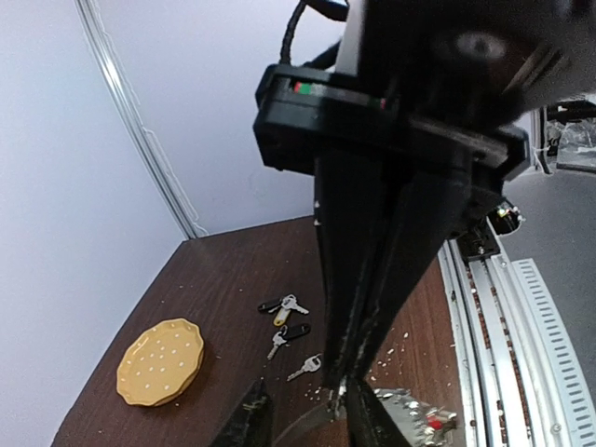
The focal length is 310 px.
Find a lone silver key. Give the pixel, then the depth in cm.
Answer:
[304,366], 41.8 cm

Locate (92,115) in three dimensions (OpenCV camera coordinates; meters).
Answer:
(-0.559, -0.305, 0.648)

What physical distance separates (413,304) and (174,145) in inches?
28.93

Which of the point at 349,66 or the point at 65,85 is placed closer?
the point at 349,66

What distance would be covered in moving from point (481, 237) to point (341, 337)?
504mm

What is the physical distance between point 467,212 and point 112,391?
2.111ft

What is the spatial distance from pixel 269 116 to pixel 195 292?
2.113ft

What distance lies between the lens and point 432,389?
326 millimetres

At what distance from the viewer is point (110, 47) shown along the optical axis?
25.68 inches

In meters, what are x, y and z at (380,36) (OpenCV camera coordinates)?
(0.011, -0.030, 0.041)

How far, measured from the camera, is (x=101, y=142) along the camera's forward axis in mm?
674

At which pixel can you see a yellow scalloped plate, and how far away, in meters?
(160, 362), 0.492 meters

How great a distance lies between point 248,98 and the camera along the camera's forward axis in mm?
695

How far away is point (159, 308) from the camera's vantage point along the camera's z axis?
2.145 feet

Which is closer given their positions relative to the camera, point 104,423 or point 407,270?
point 407,270

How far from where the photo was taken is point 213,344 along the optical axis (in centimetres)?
51.2

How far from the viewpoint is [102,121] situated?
2.228 feet

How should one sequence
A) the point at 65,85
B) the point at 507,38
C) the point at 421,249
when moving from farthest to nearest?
the point at 65,85 > the point at 421,249 > the point at 507,38

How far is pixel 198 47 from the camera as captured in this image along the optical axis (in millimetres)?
636
